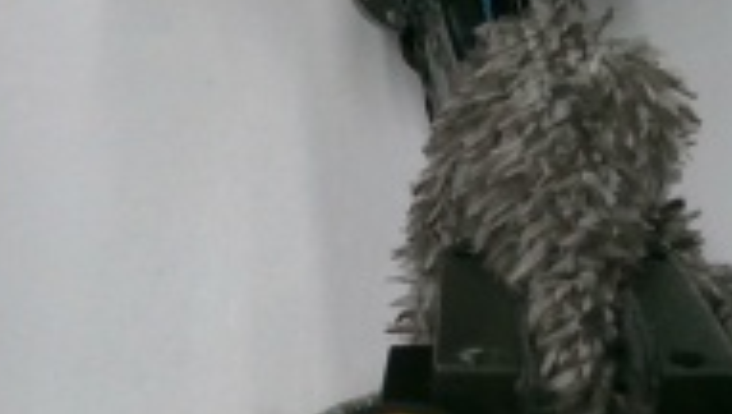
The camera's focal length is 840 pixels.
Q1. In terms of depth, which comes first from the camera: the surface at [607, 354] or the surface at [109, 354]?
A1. the surface at [607, 354]

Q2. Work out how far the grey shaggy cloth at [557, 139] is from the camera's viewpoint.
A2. 101 mm

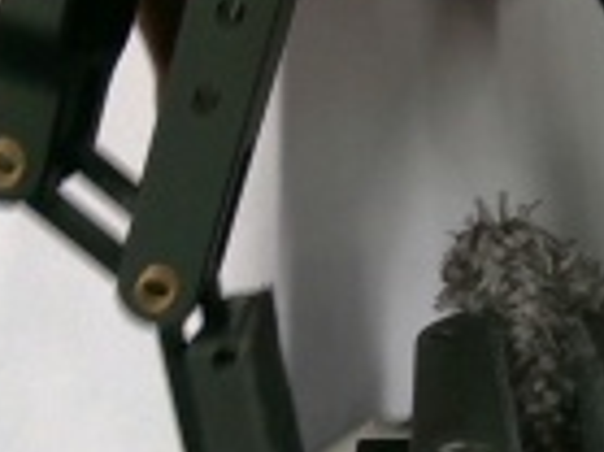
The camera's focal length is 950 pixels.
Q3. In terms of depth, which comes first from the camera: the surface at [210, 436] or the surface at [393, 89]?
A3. the surface at [210, 436]

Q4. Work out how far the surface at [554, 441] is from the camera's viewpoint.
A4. 86 mm

